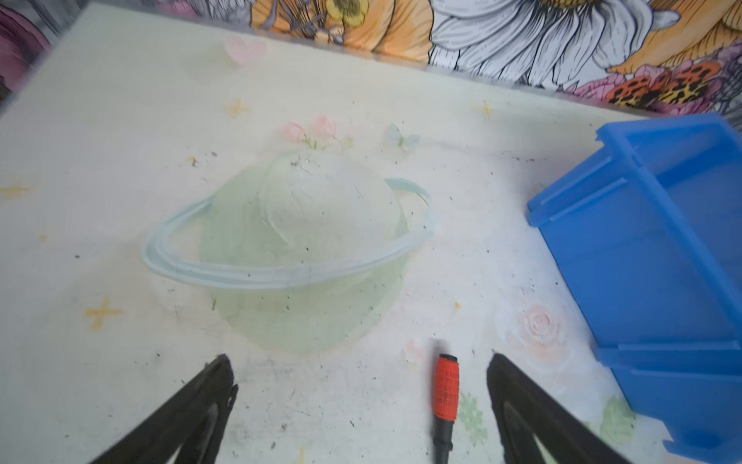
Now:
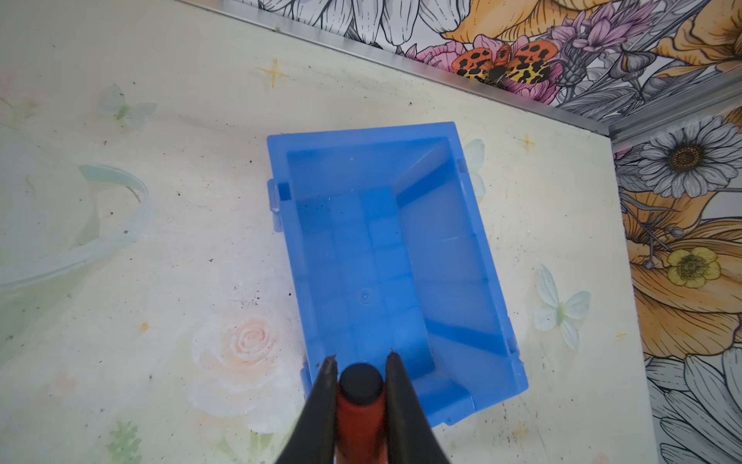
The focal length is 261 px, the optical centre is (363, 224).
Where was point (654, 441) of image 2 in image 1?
out of view
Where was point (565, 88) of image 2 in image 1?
[719, 103]
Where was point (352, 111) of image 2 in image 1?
[549, 133]
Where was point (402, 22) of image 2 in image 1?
[573, 64]
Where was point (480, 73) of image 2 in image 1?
[632, 99]
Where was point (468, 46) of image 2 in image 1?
[629, 77]
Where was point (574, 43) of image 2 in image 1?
[738, 60]
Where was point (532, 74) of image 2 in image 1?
[687, 94]
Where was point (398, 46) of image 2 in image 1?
[560, 85]
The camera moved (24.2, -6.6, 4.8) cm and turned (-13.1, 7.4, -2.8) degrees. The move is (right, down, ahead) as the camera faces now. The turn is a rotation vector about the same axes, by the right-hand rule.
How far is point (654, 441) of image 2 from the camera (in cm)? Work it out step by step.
Match in image 1: out of view, so can't triangulate
Depth ≈ 37.8 cm
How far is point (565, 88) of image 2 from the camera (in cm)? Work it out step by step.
Match in image 1: (719, 103)
Lens distortion: small, but non-square pixels can throw off triangulation
Depth ≈ 43.7 cm
